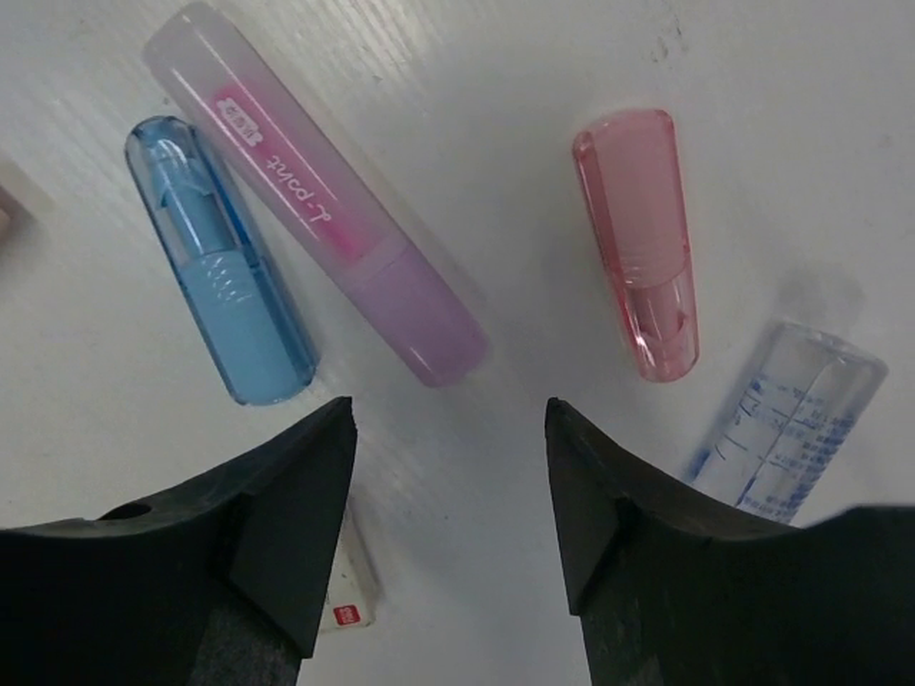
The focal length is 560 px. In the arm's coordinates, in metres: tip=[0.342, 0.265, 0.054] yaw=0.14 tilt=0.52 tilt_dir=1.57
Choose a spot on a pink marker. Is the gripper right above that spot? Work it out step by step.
Pink marker: pixel (624, 153)
Spot straight below the gripper: (445, 378)
Error right in the image ≈ 0.049 m
Error up in the image ≈ 0.064 m
Image right, in the arm's axes = (cos(yaw), sin(yaw)) = (cos(0.14), sin(0.14)) = (0.990, 0.140)
Image up, in the arm's axes = (-sin(yaw), cos(yaw)) = (-0.140, 0.990)
Move = error right × image right + error up × image up = 0.049 × (0.990, 0.140) + 0.064 × (-0.140, 0.990) = (0.040, 0.070) m
Goal = tip + move = (0.342, 0.265) + (0.040, 0.070) = (0.382, 0.335) m
Distance to move = √(0.040² + 0.070²) = 0.081 m
Lined up (within 0.02 m)? 0.081 ≥ 0.02, so no
